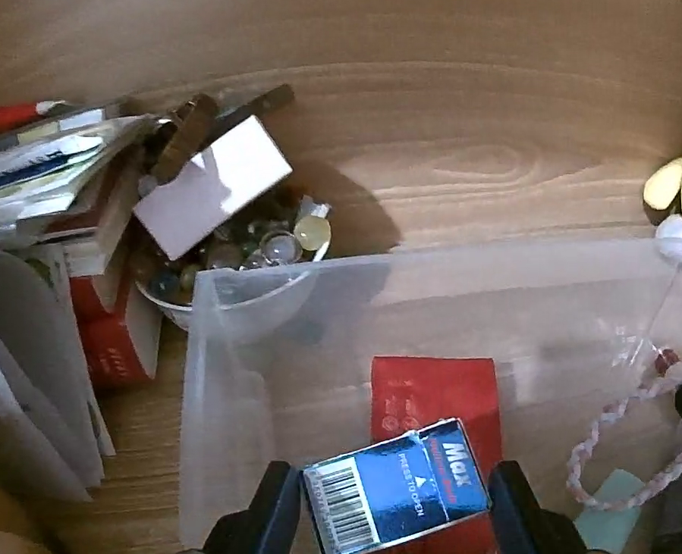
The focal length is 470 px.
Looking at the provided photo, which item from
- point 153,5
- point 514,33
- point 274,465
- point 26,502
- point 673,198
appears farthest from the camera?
point 673,198

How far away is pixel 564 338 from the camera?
23.8 centimetres

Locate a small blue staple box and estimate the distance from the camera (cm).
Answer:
(396,509), 10.7 cm

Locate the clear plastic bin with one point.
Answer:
(214, 336)

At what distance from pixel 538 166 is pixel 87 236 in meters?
0.293

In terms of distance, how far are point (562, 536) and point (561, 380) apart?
17.1 centimetres

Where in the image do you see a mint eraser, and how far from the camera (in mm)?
(605,524), 145 mm

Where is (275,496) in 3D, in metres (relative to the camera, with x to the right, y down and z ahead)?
(-0.016, 0.049, 0.096)

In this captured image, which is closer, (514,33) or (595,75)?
(514,33)

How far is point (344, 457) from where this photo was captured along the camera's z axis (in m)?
0.117

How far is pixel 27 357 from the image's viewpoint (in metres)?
0.147

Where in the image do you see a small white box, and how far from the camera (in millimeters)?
(214, 184), 208 millimeters

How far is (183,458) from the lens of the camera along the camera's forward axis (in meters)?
0.117

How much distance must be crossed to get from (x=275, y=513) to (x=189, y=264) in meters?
0.156

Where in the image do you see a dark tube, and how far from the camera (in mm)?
(680, 521), 127 mm

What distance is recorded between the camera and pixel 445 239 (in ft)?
1.112

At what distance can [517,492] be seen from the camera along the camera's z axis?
9.0 cm

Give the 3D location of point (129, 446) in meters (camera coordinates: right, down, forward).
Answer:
(-0.110, 0.081, 0.208)

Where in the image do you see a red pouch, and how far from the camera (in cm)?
(433, 389), 19.0 cm

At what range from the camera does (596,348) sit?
0.240m

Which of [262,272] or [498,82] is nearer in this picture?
[262,272]

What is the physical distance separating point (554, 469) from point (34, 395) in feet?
0.736

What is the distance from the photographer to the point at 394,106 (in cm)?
27.7
